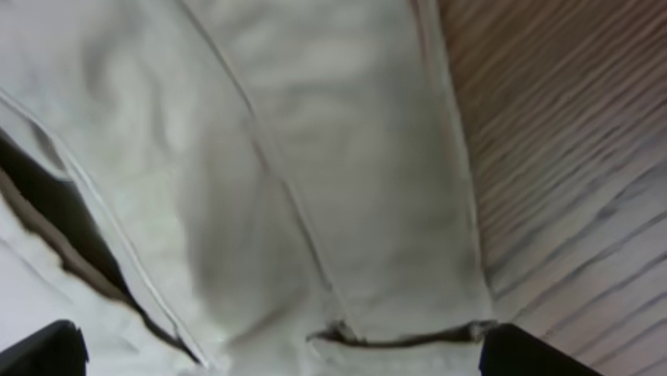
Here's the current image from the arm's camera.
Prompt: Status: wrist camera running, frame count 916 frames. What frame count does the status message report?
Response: The status message reports a count of 916 frames.

Prompt: what is distance of the surface at (43,177) to the camera
Give it in inches. Answer in JSON.
Response: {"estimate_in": 7.2}

Prompt: How far away does the pocket slit at (36,205) sit from the point where this was shot? Give it in inches. Answer in JSON.
Response: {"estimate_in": 7.5}

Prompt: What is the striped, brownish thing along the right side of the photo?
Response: It is a surface with a wood-grain look.

Prompt: Range to the surface at (61,183)? Give it in inches. Answer in JSON.
Response: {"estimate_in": 7.2}

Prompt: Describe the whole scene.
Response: A pale, greyish piece of fabric with seams and dark openings lies on a brown wood-grain surface. Two black gripper tips show at the bottom corners. The picture is rather blurry.

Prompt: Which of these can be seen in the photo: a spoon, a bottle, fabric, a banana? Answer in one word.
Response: Fabric

